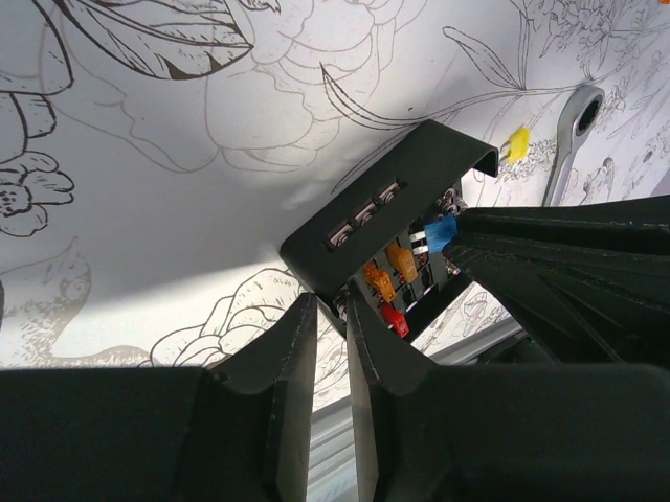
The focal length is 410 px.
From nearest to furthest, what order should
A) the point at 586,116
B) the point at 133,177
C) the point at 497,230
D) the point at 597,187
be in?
the point at 133,177
the point at 497,230
the point at 586,116
the point at 597,187

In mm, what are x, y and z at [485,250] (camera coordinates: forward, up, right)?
(148, 1, 54)

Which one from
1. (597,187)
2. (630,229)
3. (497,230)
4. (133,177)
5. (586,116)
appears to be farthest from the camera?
(597,187)

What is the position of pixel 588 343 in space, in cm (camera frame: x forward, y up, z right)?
(14.5, -3.3, 9.1)

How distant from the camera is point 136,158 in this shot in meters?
0.105

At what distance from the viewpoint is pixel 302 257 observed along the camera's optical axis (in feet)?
0.491

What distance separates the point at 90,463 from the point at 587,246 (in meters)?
0.159

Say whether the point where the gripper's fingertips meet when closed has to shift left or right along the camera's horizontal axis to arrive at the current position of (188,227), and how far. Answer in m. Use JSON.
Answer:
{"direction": "left", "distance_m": 0.039}

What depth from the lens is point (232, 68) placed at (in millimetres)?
108

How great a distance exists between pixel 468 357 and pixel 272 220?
1.082ft

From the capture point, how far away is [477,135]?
0.204 meters

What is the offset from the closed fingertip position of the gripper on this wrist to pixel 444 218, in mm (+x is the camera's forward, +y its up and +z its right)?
(15, 32, 50)

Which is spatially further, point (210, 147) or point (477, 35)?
point (477, 35)

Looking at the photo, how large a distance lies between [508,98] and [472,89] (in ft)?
0.111

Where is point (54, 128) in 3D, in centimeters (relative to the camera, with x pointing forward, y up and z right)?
(9.0, 2.8, -6.3)

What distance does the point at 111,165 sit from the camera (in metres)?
0.102

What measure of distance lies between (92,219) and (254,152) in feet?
0.161

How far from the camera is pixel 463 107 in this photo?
184 mm

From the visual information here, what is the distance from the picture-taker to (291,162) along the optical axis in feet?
0.454

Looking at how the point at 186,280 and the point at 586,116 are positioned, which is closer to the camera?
the point at 186,280

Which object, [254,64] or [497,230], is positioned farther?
[497,230]

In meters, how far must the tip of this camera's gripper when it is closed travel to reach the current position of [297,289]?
0.031

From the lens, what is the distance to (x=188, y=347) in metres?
0.156

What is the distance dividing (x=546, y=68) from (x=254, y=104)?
0.171 m

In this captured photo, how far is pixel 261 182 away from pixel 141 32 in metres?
0.055

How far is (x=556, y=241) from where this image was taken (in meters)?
0.149

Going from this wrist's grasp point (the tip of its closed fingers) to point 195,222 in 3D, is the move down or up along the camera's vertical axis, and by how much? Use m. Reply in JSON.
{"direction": "up", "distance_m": 0.027}
